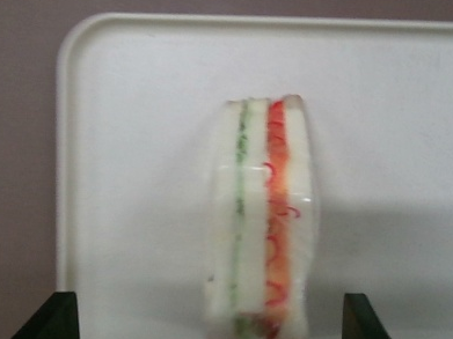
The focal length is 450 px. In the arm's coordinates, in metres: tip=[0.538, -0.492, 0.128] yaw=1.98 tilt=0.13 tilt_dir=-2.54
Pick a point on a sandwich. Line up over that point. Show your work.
Sandwich: pixel (261, 218)
Spot straight below the gripper: (222, 267)
Gap right in the image ≈ 0.018 m
Gap up in the image ≈ 0.022 m
Image right, in the arm's axes = (cos(yaw), sin(yaw)) = (cos(1.98), sin(1.98)) = (-0.398, 0.917)
Image up, in the arm's axes = (-sin(yaw), cos(yaw)) = (-0.917, -0.398)
Move = gap right × image right + gap up × image up = 0.018 × (-0.398, 0.917) + 0.022 × (-0.917, -0.398) = (-0.027, 0.008) m
New position = tip + move = (0.538, -0.492) + (-0.027, 0.008) = (0.511, -0.484) m
Distance to move = √((-0.027)² + 0.008²) = 0.028 m
Lined up to begin with (within 0.02 m)? 0.028 ≥ 0.02, so no
